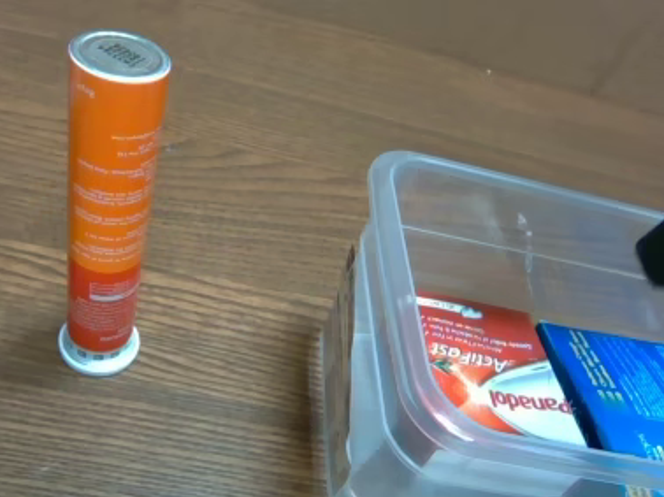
Seen from the wrist camera, is moving the orange tube toward the container at (x=482, y=236) a move to the right or to the left?
Right
From the container at (x=482, y=236), which vertical direction in the image leads to the orange tube? Say up or down.
Up
So to get the orange tube to the container at (x=482, y=236), are we moving it closer to the camera or farther from the camera?
Farther
Is the orange tube over 1.7 inches across?
No
